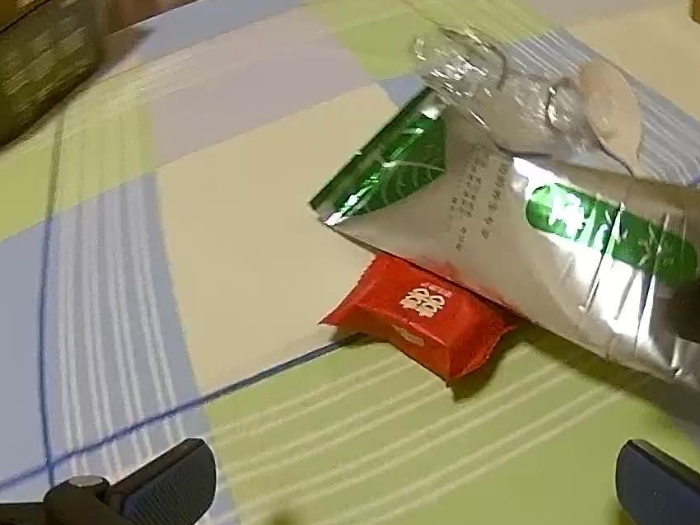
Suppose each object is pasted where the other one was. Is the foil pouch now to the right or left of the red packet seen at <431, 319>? left
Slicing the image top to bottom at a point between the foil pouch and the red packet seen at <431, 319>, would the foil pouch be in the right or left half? right
